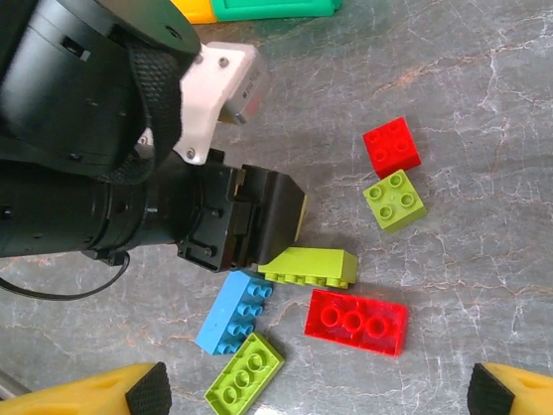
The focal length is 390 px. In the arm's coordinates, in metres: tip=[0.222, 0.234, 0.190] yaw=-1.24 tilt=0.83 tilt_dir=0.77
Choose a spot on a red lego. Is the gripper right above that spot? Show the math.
Red lego: at (370, 325)
Going straight down, the gripper lands at: (434, 357)
Gap right in the image ≈ -0.034 m
Gap up in the image ≈ 0.020 m
Image right, in the arm's axes = (cos(yaw), sin(yaw)) = (cos(-1.24), sin(-1.24)) = (0.325, -0.946)
Image up, in the arm's axes = (-sin(yaw), cos(yaw)) = (0.946, 0.325)
Move = gap right · image right + gap up · image up = -0.034 · (0.325, -0.946) + 0.020 · (0.946, 0.325) = (0.008, 0.039) m
Goal = tip + move = (0.222, 0.234) + (0.008, 0.039) = (0.230, 0.273) m
Length of the move = √(0.008² + 0.039²) = 0.040 m
Lined up (within 0.02 m)? 0.040 ≥ 0.02, so no
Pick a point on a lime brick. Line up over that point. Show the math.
Lime brick: at (393, 199)
Going straight down, the gripper lands at: (434, 357)
Gap right in the image ≈ -0.016 m
Gap up in the image ≈ 0.103 m
Image right, in the arm's axes = (cos(yaw), sin(yaw)) = (cos(-1.24), sin(-1.24)) = (0.325, -0.946)
Image up, in the arm's axes = (-sin(yaw), cos(yaw)) = (0.946, 0.325)
Move = gap right · image right + gap up · image up = -0.016 · (0.325, -0.946) + 0.103 · (0.946, 0.325) = (0.092, 0.049) m
Goal = tip + move = (0.222, 0.234) + (0.092, 0.049) = (0.314, 0.283) m
Length of the move = √(0.092² + 0.049²) = 0.104 m
Lined up to begin with (within 0.02 m)? 0.104 ≥ 0.02, so no
